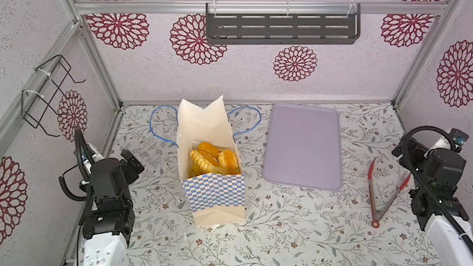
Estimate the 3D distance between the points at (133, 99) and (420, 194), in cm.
110.0
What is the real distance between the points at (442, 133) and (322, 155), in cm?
43.3
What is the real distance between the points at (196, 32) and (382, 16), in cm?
63.4
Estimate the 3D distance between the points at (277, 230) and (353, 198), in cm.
27.7
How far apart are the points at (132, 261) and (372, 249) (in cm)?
68.9
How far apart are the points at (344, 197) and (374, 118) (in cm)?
39.5
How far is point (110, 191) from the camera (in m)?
0.583
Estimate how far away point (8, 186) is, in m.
0.707
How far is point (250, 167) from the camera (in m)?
1.039
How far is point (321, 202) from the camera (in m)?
0.959
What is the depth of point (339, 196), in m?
0.976
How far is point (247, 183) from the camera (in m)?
1.002
